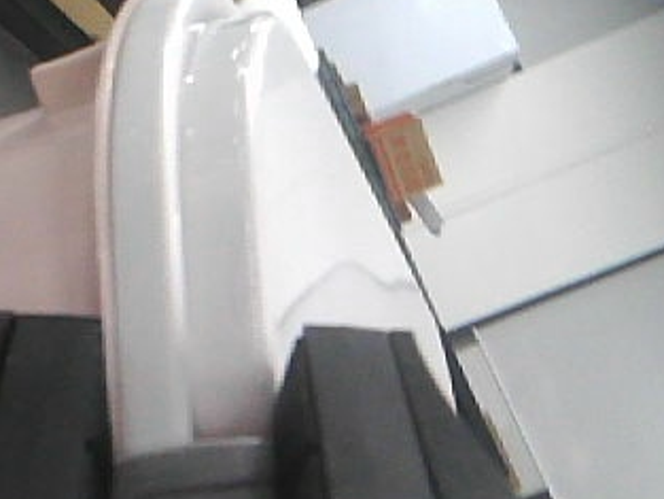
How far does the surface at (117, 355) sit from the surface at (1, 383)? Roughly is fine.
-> 13 millimetres.
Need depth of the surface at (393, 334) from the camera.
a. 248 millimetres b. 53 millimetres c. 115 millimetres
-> c.
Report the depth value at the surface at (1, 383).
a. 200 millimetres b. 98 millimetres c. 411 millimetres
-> b.
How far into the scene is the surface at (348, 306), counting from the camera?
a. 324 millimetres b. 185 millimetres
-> b.
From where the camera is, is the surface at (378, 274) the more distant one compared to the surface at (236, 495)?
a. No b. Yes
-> b.
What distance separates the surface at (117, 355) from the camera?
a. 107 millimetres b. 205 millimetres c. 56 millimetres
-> a.
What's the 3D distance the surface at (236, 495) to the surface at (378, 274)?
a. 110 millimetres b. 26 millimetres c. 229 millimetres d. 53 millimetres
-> a.
